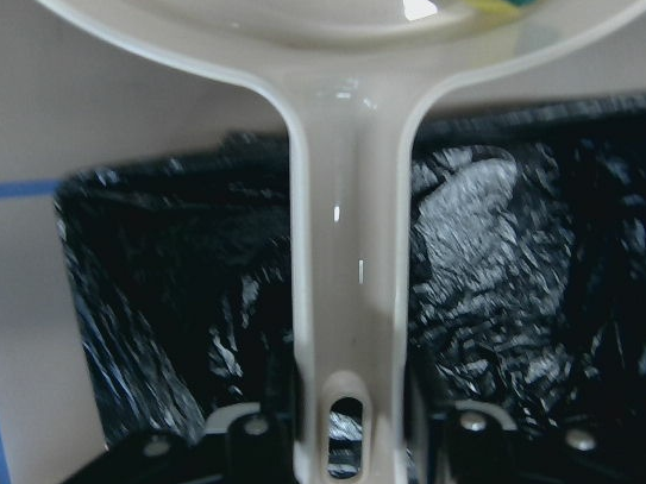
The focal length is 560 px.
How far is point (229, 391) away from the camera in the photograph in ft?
1.062

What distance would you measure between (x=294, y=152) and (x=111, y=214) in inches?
7.53

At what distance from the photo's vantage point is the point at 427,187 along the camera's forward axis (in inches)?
12.49

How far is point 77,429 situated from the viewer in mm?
374

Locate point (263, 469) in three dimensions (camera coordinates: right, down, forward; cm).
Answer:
(-1.0, 3.9, 9.5)

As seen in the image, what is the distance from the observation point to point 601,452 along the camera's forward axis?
10.1 cm

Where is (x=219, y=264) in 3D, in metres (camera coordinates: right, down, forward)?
(-0.058, 0.013, 0.312)

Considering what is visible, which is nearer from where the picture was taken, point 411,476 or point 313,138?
point 313,138

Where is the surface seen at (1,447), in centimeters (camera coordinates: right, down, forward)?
(-21.9, 14.0, 37.1)

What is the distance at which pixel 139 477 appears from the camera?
0.095 meters

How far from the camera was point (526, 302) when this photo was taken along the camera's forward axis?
337 millimetres

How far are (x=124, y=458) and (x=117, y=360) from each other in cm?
23.6

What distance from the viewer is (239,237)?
0.309 meters

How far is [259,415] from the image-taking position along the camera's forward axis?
0.116 meters

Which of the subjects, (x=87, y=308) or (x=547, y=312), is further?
(x=547, y=312)

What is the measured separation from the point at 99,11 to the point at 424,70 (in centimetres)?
9.0

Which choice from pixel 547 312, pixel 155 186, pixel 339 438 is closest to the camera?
pixel 339 438

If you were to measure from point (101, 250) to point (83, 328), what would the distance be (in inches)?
1.93

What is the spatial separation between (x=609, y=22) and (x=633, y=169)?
196mm

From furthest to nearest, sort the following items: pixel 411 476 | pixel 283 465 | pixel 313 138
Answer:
1. pixel 411 476
2. pixel 313 138
3. pixel 283 465

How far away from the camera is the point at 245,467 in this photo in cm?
9.6

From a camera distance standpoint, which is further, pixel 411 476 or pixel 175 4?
pixel 411 476

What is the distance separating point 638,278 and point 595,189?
6.2 centimetres
